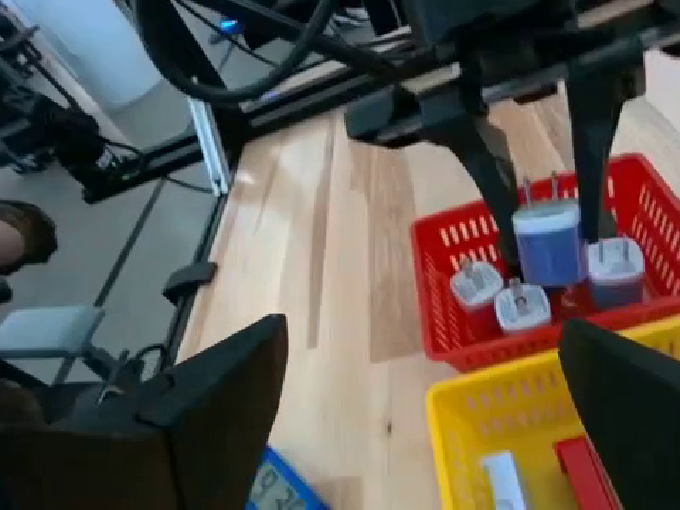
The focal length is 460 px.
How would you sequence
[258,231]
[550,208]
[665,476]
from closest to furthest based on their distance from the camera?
[665,476], [550,208], [258,231]

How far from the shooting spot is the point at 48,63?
3.658 m

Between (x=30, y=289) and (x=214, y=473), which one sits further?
(x=30, y=289)

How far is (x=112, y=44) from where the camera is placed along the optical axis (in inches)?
144.23

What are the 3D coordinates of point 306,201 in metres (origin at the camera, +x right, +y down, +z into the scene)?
(-0.034, -0.057, 0.500)

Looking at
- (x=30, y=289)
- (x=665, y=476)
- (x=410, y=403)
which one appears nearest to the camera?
(x=665, y=476)

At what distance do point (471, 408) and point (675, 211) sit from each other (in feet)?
0.506

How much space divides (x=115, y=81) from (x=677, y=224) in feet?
14.020

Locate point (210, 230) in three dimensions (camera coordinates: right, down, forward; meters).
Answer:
(-0.147, -0.028, 0.546)

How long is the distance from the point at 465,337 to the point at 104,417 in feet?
0.891

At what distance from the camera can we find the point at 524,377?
0.217m

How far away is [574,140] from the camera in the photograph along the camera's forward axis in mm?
195

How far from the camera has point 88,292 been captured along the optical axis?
223.6 centimetres

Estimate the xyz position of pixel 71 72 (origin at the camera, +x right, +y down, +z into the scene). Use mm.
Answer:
(-2059, -1405, 3765)

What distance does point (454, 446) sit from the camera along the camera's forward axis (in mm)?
217

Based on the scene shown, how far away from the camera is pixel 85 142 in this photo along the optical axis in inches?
27.61

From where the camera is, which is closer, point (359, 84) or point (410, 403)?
point (410, 403)

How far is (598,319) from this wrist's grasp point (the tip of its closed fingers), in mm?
146

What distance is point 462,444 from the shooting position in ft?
0.746

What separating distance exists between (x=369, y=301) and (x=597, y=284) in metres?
0.170

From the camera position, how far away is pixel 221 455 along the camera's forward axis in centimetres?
7.6

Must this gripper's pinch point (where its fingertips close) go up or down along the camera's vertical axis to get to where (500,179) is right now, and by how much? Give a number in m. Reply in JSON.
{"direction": "up", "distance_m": 0.056}

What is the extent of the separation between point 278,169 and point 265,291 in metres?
0.202

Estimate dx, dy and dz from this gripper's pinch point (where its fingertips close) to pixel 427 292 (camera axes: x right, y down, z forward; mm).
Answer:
(33, 4, 172)

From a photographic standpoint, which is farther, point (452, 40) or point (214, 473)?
point (452, 40)

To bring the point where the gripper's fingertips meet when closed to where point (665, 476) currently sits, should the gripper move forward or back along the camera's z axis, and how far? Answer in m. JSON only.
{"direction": "back", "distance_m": 0.039}

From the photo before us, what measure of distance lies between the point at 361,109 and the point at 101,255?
8.290 ft
